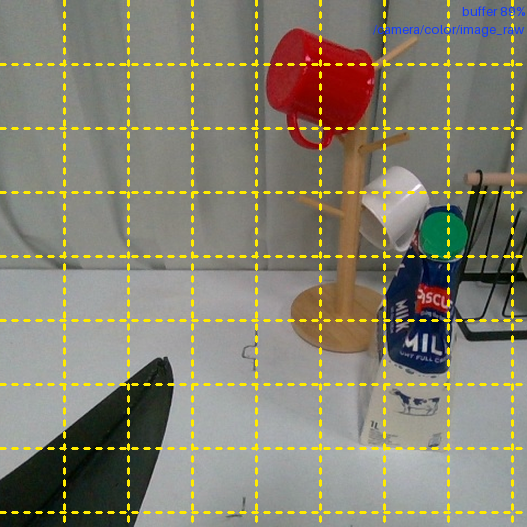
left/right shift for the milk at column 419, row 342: 2.7 inches right
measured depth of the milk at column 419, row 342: 11.5 inches
